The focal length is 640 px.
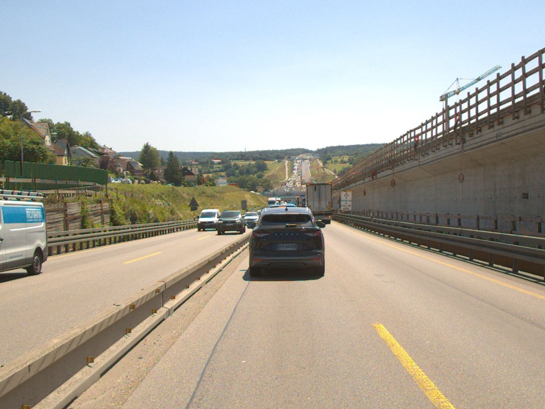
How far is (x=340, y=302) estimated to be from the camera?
10.9m

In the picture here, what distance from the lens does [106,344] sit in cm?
647

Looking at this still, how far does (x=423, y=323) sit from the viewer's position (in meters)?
8.74

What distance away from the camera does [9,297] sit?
1262cm

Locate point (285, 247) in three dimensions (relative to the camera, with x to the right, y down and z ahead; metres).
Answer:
(0.29, 0.93, 14.46)

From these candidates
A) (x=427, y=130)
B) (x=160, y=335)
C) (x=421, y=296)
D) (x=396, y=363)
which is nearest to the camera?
(x=396, y=363)

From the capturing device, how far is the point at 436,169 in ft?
121

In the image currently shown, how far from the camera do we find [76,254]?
91.6 feet

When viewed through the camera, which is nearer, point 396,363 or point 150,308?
point 396,363

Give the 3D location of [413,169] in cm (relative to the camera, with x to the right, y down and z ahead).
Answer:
(918, -216, 4161)

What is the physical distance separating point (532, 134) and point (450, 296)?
38.3ft

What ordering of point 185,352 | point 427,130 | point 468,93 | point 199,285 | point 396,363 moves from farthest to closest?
1. point 427,130
2. point 468,93
3. point 199,285
4. point 185,352
5. point 396,363

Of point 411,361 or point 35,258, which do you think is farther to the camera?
point 35,258

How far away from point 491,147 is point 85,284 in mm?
17573

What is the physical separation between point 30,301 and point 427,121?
93.2 ft

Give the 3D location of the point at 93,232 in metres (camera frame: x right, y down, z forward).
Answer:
(-9.12, 1.38, 33.32)

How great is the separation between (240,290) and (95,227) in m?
25.1

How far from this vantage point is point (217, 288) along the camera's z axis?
43.5ft

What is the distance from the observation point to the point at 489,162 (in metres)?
28.2

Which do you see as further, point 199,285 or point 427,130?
point 427,130

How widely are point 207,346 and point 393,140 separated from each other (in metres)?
41.7

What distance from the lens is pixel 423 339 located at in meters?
7.75

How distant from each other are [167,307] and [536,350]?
206 inches
